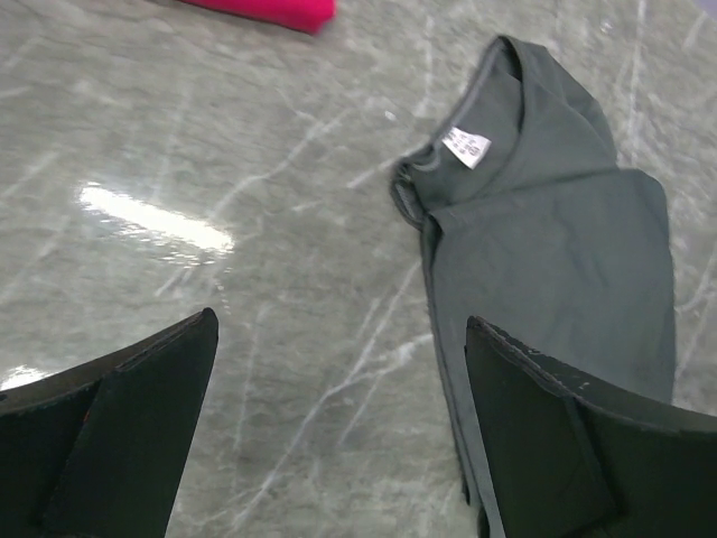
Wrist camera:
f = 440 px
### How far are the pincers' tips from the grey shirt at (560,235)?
28.1 centimeters.

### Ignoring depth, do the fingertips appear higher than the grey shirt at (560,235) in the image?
No.

